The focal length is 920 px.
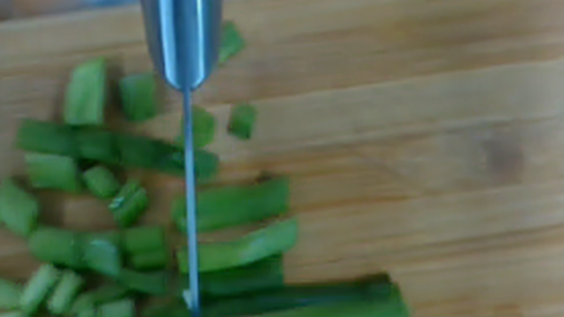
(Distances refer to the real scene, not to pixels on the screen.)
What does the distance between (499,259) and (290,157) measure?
0.078m

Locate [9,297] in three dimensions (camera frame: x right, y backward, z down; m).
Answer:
(-0.090, -0.303, 0.046)

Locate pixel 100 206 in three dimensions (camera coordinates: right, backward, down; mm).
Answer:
(-61, -309, 16)

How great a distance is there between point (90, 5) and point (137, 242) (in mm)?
88

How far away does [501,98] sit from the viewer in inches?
12.59

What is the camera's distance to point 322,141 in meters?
0.316

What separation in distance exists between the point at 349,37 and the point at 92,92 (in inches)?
3.52

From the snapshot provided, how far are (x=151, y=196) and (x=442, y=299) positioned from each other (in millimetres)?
105

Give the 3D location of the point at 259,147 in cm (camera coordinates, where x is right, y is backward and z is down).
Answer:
(-0.8, -31.4, -0.4)

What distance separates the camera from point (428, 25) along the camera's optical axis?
1.041 feet

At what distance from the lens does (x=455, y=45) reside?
318 millimetres

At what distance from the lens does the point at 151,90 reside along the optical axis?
12.17 inches

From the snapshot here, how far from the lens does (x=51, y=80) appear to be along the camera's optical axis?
1.012 feet

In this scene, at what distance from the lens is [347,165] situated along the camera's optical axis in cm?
31.7

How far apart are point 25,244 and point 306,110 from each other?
10.6 cm

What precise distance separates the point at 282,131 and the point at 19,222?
93 mm

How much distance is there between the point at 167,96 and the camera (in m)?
0.313

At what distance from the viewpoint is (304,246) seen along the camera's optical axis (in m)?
0.317
